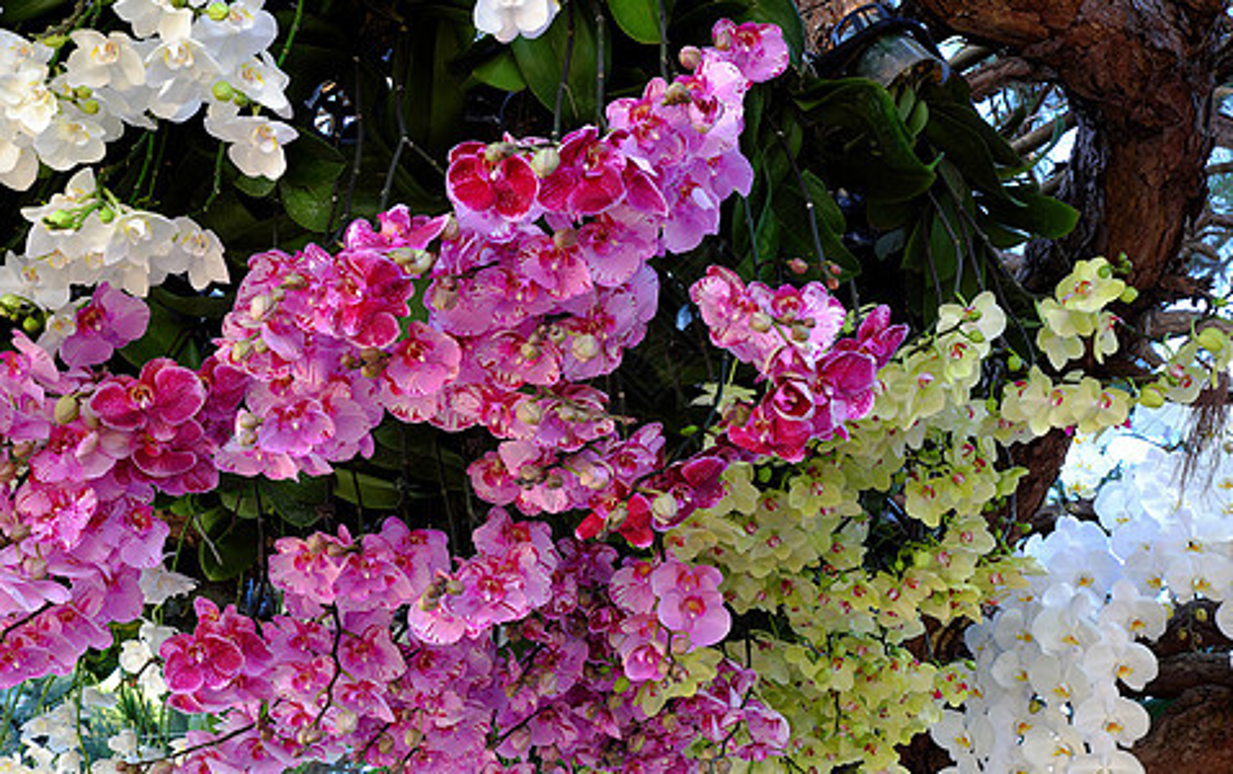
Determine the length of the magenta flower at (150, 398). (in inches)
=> Around 3.9 inches long.
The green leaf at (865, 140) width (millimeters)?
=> 88 millimeters wide.
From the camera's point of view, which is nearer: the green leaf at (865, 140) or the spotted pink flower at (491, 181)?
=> Looks like the spotted pink flower.
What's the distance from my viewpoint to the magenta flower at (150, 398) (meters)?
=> It's roughly 1.515 meters from the lens.
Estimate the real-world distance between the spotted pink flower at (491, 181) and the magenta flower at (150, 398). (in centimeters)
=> The distance is about 38.7 centimeters.
